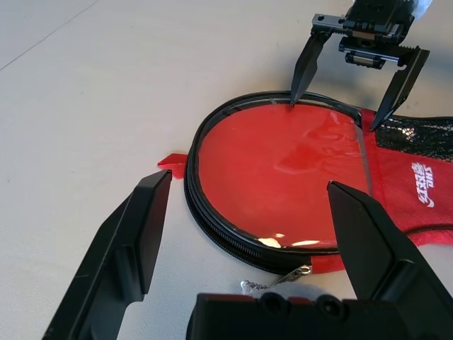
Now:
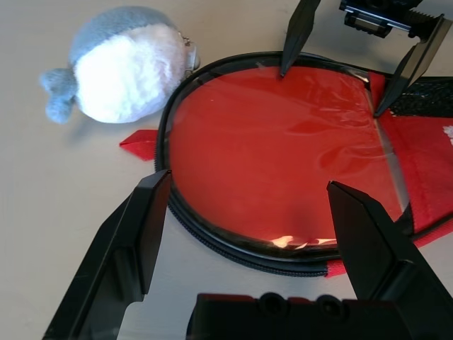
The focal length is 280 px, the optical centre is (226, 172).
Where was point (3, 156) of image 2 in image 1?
[65, 159]
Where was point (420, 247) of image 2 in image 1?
hidden
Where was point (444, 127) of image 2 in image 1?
[412, 164]
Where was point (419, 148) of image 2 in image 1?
[390, 179]
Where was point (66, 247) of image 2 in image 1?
hidden
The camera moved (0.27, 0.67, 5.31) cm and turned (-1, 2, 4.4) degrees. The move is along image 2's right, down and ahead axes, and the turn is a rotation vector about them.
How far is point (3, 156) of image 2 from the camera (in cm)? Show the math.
In image 1: (65, 159)
Lens distortion: small
With the camera's turn undone = (65, 159) rotated by (1, -2, -4.4) degrees = (51, 167)
Parallax in x = 51 - 3 = 48 px
Pixels from centre = 51 - 226 = -175 px
Depth = (focal length * move right - pixels from centre * move ahead) / parallax = (280 * 0.27 - (-175) * 5.31) / 48 = (75.6 - (-929.25)) / 48 = 1004.85 / 48 = 20.9 cm
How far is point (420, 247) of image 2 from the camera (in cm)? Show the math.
In image 1: hidden, so can't triangulate
Depth by eye ~ 16.2 cm
